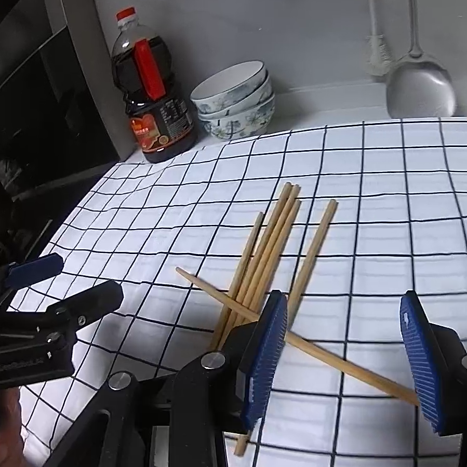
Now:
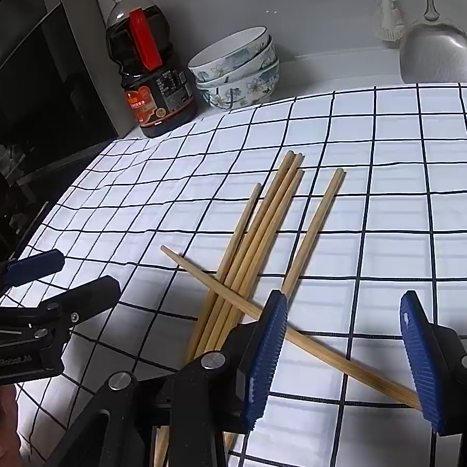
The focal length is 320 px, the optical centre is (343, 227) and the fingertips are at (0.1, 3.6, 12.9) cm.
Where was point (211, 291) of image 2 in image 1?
[225, 307]
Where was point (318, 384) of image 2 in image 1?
[319, 381]
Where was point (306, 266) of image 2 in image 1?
[306, 285]
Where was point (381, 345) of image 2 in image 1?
[372, 349]
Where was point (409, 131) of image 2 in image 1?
[394, 164]
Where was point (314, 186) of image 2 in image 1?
[310, 215]
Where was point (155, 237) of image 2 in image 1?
[167, 258]
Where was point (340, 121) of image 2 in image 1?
[332, 154]
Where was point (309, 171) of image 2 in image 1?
[305, 201]
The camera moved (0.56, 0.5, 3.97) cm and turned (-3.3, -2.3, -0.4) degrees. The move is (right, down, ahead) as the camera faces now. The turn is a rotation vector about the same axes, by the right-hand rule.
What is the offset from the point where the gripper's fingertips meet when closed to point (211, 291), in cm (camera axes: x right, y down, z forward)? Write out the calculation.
Match in image 1: (225, 307)
Lens distortion: large, but it has little effect on this depth
With the camera's turn undone = (225, 307) rotated by (3.3, 2.3, 0.4) degrees = (240, 286)
Parallax in x = 240 - 211 = 29 px
Pixels from centre = 240 - 343 = -103 px
Depth = (focal length * move right - pixels from centre * move ahead) / parallax = (320 * 0.56 - (-103) * 3.97) / 29 = (179.2 - (-408.91)) / 29 = 588.11 / 29 = 20.3 cm
Right of the camera ~ -9.0 cm
Down from the camera ~ 4.4 cm
From the fingertips = (right, down, depth) - fingertips = (-9.0, 4.4, 20.3) - (0.1, 3.6, 12.9) = (-9.1, 0.8, 7.4) cm
Between the fingers? no
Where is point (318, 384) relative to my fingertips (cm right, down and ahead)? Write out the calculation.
Match in image 1: (319, 381)
Lens distortion: too large to triangulate
Depth ~ 15.5 cm
Right of the camera ~ -1.3 cm
Down from the camera ~ 8.3 cm
From the fingertips = (right, down, depth) - fingertips = (-1.3, 8.3, 15.5) - (0.1, 3.6, 12.9) = (-1.4, 4.7, 2.6) cm
Between the fingers? no
